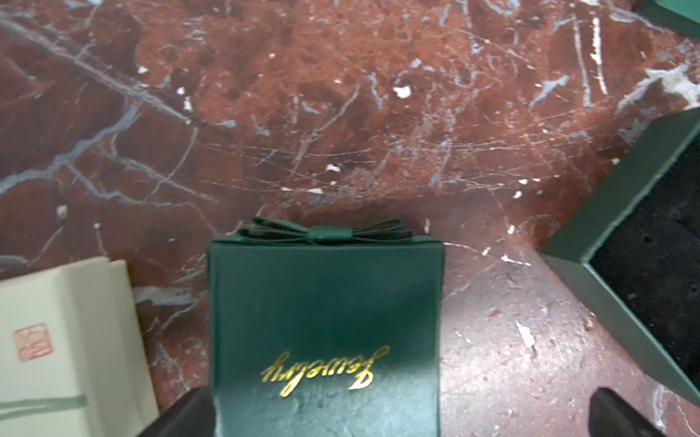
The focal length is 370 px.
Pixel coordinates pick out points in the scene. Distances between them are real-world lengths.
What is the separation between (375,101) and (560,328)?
0.125 metres

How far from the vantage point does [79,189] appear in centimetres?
15.8

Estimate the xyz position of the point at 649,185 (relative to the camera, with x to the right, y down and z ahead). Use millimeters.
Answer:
(112, -11, 124)

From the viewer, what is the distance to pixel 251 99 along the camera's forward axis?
0.156 metres

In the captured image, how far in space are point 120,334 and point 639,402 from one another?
21.8 centimetres

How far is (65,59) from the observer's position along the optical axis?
156 millimetres

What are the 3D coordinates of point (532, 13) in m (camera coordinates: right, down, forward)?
(0.081, -0.086, 0.153)

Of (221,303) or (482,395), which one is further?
(482,395)

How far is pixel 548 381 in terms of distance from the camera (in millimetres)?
160

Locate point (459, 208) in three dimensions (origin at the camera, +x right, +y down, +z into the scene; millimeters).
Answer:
(48, -4, 157)

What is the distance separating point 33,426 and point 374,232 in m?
0.112

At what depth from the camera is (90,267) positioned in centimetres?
13.4

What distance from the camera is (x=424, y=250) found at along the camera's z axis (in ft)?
0.449

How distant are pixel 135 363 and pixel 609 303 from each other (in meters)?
0.178

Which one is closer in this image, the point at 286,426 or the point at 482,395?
the point at 286,426

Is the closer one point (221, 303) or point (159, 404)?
point (221, 303)

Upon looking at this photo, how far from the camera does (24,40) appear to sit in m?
0.156

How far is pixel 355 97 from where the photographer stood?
155mm

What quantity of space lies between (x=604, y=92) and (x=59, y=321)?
0.217 metres

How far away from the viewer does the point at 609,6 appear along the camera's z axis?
152 millimetres

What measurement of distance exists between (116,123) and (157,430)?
0.114 m
